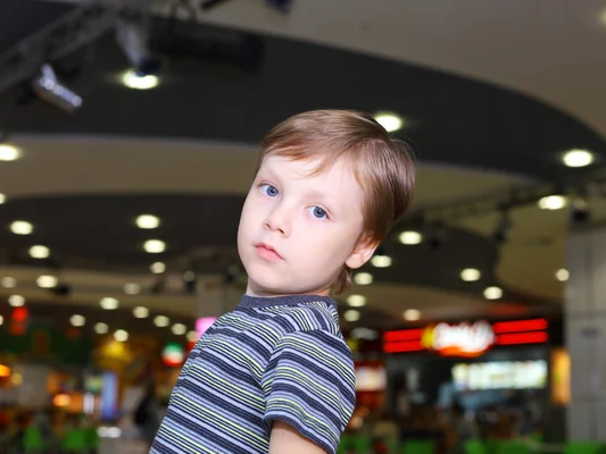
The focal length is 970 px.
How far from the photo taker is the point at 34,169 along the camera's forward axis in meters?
8.08

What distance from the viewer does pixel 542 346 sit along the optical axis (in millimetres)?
17867

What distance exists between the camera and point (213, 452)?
90cm

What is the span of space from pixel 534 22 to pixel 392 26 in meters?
0.76

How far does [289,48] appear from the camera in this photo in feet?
18.6

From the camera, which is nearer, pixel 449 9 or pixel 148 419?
pixel 449 9

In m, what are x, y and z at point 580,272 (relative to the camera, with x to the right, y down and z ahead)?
(2.95, 0.49, 10.36)

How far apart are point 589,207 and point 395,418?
11.3 metres

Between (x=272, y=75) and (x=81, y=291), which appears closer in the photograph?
(x=272, y=75)

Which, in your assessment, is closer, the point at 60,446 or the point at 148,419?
the point at 148,419

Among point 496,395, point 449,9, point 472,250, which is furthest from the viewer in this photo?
point 496,395

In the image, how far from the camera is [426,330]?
1979cm

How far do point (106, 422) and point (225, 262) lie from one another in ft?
44.7

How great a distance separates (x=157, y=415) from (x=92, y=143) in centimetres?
542

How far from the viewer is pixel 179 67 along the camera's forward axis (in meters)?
5.82

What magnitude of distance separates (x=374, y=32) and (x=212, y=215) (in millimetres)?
4920

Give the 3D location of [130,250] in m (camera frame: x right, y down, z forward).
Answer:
(-2.19, 0.30, 12.30)

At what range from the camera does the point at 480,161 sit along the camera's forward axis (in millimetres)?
7994

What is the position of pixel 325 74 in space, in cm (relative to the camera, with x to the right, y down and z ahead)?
(14, -94, 601)

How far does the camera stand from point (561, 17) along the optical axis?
16.8ft

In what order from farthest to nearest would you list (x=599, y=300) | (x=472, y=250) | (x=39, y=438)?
(x=39, y=438), (x=472, y=250), (x=599, y=300)

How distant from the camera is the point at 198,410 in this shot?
36.1 inches

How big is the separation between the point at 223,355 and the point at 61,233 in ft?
34.8
